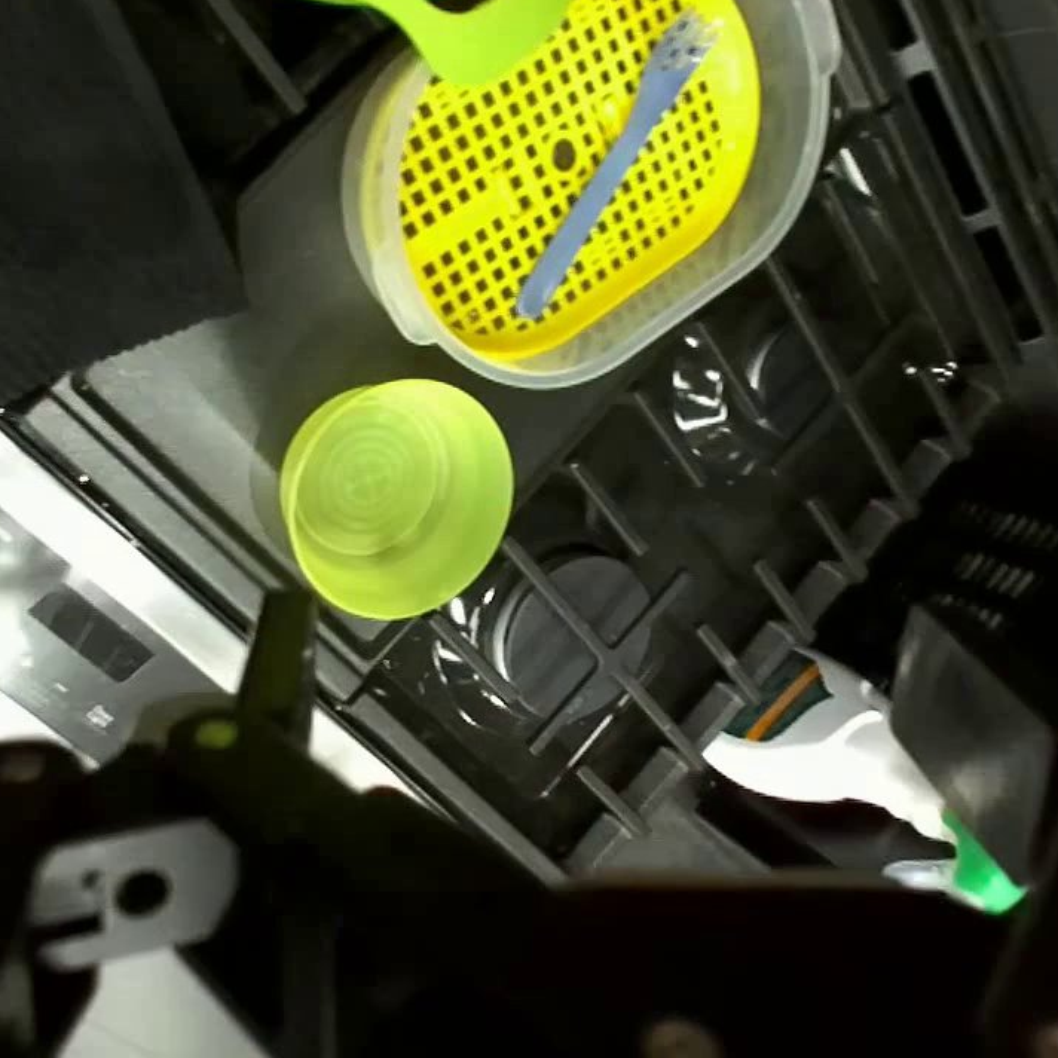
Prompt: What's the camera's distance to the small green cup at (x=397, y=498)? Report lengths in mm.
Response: 567mm.

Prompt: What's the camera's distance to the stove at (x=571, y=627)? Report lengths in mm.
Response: 691mm.

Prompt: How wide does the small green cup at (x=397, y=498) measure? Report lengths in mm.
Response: 120mm.

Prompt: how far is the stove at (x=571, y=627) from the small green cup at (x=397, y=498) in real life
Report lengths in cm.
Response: 18.3cm.

